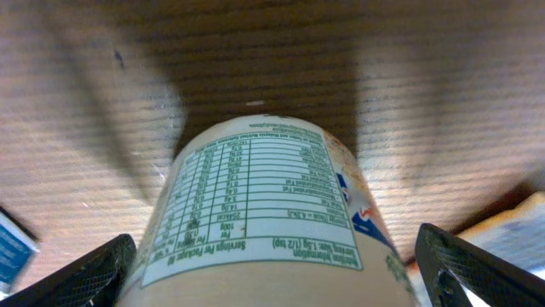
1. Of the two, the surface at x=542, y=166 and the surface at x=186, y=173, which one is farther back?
the surface at x=542, y=166
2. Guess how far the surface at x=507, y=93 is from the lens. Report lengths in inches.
3.2 inches
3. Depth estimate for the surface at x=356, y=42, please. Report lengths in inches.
2.9 inches
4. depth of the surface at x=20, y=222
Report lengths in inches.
4.4 inches
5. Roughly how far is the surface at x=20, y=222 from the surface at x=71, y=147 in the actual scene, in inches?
2.0 inches
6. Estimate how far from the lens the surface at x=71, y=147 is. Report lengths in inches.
3.6 inches
